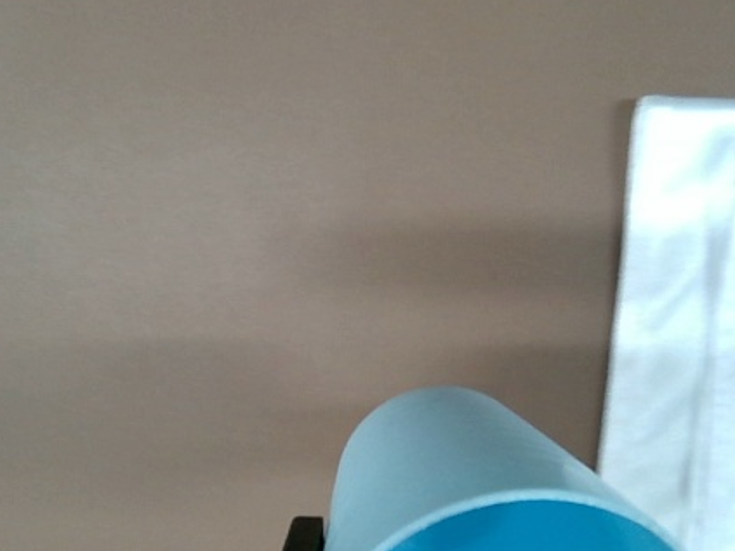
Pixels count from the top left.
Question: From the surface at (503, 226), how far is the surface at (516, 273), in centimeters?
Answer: 2.2 centimeters

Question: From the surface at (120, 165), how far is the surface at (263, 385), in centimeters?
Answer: 11.5 centimeters

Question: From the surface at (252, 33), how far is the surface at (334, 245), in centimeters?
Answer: 9.7 centimeters

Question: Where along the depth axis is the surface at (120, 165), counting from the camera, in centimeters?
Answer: 29.8 centimeters

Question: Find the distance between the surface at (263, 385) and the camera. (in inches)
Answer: 11.9 inches

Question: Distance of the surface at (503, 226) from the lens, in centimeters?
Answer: 30.0 centimeters

